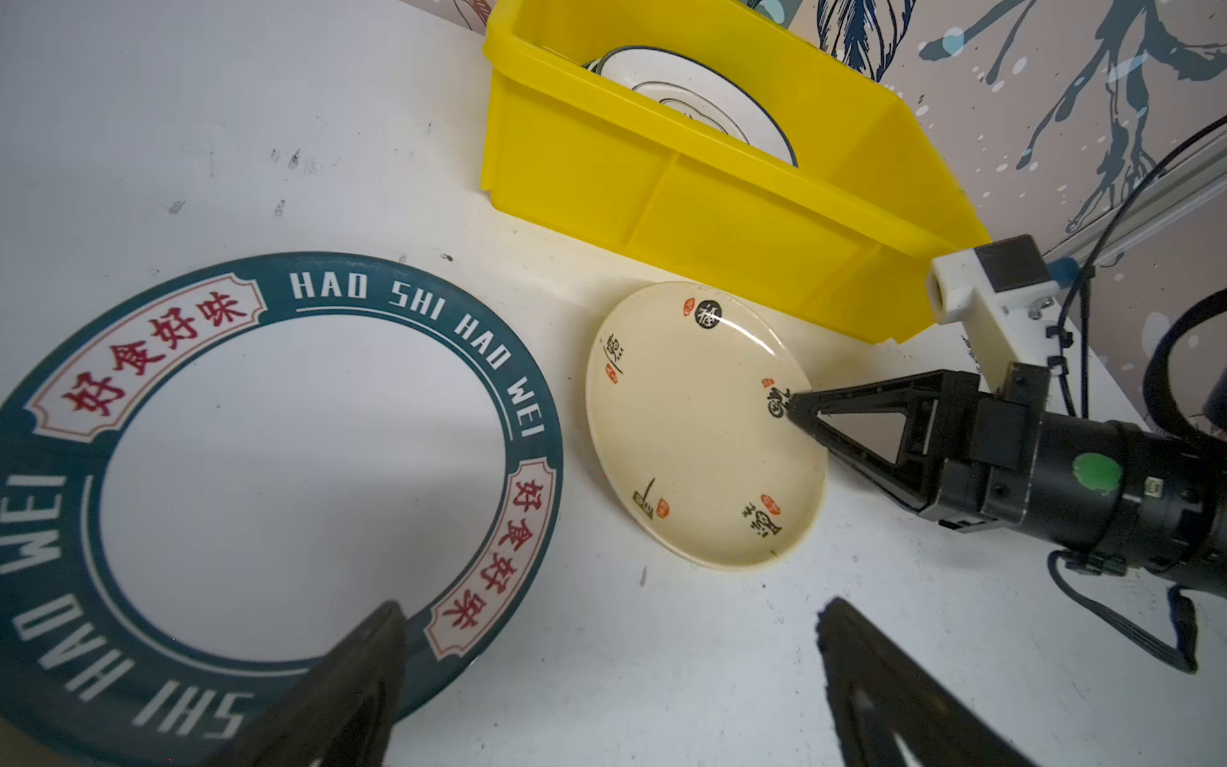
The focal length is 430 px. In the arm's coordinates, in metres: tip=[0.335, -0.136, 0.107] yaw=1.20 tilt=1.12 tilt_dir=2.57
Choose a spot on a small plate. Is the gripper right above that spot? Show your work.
Small plate: at (717, 475)
Going straight down, the gripper lands at: (514, 657)
Offset right in the image ≈ 0.101 m
Offset up in the image ≈ 0.082 m
Image right, in the arm's axes = (cos(yaw), sin(yaw)) = (cos(1.20), sin(1.20)) = (0.362, 0.932)
Image up, in the arm's axes = (-sin(yaw), cos(yaw)) = (-0.932, 0.362)
Move = offset right · image right + offset up · image up = 0.101 · (0.362, 0.932) + 0.082 · (-0.932, 0.362) = (-0.040, 0.124) m
Target = tip + move = (0.335, -0.136) + (-0.040, 0.124) = (0.295, -0.012) m
Distance to move = √((-0.040)² + 0.124²) = 0.130 m
Lined up (within 0.02 m)? 0.130 ≥ 0.02, so no
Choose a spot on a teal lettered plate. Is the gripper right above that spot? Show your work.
Teal lettered plate: at (283, 449)
Going straight down, the gripper lands at: (514, 657)
Offset right in the image ≈ -0.100 m
Offset up in the image ≈ 0.063 m
Image right, in the arm's axes = (cos(yaw), sin(yaw)) = (cos(1.20), sin(1.20)) = (0.362, 0.932)
Image up, in the arm's axes = (-sin(yaw), cos(yaw)) = (-0.932, 0.362)
Move = offset right · image right + offset up · image up = -0.100 · (0.362, 0.932) + 0.063 · (-0.932, 0.362) = (-0.095, -0.070) m
Target = tip + move = (0.335, -0.136) + (-0.095, -0.070) = (0.240, -0.206) m
Distance to move = √((-0.095)² + (-0.070)²) = 0.118 m
Lined up (within 0.02 m)? 0.118 ≥ 0.02, so no
